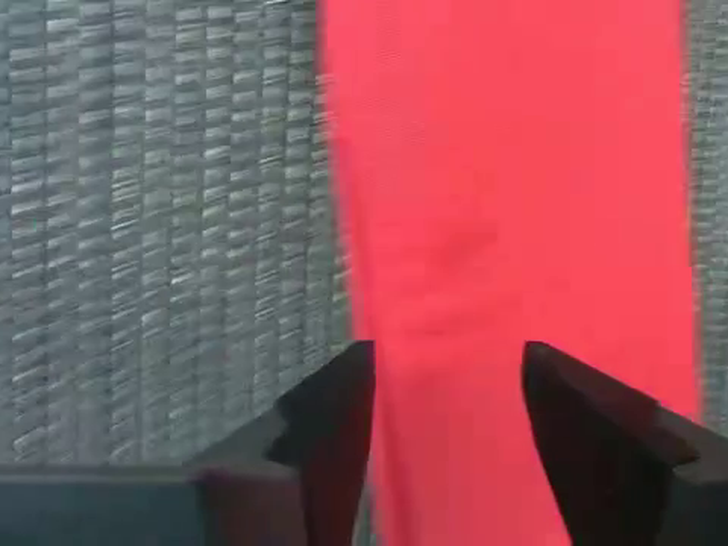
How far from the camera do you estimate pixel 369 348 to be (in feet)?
0.34

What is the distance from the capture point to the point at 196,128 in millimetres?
137

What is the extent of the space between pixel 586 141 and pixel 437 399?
0.327 ft

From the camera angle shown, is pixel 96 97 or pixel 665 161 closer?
pixel 96 97

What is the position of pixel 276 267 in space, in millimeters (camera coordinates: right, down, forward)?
(-25, -2, 146)

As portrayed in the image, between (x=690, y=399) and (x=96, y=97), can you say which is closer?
(x=96, y=97)

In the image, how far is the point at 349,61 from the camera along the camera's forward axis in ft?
0.47

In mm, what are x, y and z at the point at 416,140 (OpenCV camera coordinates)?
(16, -40, 147)

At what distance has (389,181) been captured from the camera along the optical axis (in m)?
0.15

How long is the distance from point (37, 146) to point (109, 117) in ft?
0.06

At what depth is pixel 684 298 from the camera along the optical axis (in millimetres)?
178

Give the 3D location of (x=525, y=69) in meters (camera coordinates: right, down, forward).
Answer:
(0.052, -0.065, 0.153)

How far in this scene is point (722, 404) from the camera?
0.19 meters

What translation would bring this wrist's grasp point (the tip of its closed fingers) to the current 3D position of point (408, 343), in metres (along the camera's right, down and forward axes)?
(-0.005, 0.001, 0.041)

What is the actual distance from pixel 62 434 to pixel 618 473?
13.7 cm

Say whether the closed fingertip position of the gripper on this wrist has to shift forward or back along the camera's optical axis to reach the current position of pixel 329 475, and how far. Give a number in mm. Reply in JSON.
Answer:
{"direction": "back", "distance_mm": 40}

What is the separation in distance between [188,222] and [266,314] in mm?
33

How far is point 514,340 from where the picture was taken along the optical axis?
0.16 meters

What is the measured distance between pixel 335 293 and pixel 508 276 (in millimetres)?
56

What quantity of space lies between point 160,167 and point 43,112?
0.03 m

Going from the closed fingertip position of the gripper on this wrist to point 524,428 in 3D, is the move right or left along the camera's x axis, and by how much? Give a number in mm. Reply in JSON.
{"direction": "right", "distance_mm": 34}

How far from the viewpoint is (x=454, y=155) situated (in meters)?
0.15

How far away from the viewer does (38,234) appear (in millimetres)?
131

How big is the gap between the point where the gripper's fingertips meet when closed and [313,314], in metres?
0.05
